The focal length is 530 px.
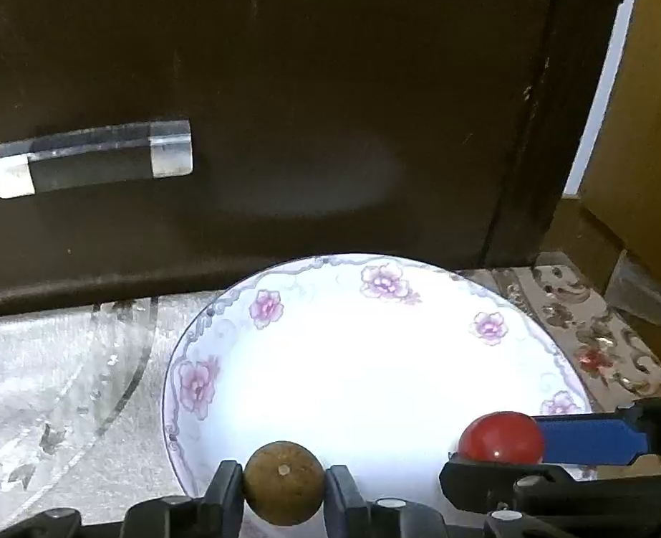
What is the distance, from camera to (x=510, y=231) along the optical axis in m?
0.325

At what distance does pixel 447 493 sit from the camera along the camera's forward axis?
0.166 meters

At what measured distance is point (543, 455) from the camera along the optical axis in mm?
172

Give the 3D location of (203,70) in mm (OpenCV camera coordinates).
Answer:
(-53, -88, 217)

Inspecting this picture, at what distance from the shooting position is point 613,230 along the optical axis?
2.604 ft

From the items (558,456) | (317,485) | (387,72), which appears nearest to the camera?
(317,485)

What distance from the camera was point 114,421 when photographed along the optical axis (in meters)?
0.216

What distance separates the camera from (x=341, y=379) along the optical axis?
24.3 cm

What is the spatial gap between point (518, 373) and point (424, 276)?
0.069 meters

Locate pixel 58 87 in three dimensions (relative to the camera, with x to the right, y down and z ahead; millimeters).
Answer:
(-113, -82, 198)

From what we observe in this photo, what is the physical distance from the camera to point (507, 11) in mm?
236

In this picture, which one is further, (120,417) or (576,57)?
(576,57)

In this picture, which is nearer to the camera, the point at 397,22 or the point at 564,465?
the point at 564,465

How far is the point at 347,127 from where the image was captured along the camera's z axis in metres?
0.255

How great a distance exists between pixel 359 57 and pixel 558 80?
118 millimetres

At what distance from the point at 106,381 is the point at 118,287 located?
2.25 inches

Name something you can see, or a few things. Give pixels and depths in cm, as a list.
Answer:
- brown round fruit (283,482): 12.9 cm

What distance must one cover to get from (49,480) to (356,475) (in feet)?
0.424
